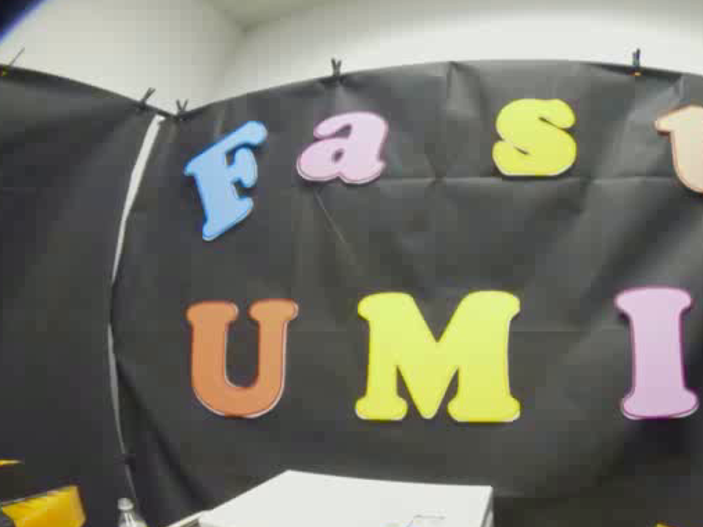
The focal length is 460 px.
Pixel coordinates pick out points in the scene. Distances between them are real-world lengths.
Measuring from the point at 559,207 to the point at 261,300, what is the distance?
2.353 feet

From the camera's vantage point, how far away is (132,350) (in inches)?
37.29

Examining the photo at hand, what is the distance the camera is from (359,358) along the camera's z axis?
976 millimetres

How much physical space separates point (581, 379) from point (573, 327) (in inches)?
5.03

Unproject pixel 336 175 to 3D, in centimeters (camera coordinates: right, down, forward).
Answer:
(-5.0, -25.1, 112.5)

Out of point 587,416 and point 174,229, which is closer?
point 587,416

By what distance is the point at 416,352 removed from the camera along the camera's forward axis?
937 mm

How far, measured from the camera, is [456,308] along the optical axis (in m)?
0.944

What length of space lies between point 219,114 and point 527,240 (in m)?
0.904

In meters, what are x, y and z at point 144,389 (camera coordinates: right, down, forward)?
(-0.504, 0.279, 0.935)

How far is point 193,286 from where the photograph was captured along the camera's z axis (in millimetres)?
1013

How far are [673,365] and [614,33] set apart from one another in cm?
120.5

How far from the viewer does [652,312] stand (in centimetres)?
79.6

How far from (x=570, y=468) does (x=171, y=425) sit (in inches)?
35.44

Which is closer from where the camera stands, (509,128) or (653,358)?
(653,358)

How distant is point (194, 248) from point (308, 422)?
527mm

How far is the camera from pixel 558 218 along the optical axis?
936mm

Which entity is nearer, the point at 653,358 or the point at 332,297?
the point at 653,358

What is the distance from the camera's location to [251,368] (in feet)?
3.176

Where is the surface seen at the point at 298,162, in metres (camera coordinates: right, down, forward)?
(-0.149, -0.292, 1.129)

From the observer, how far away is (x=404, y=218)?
105.2 cm
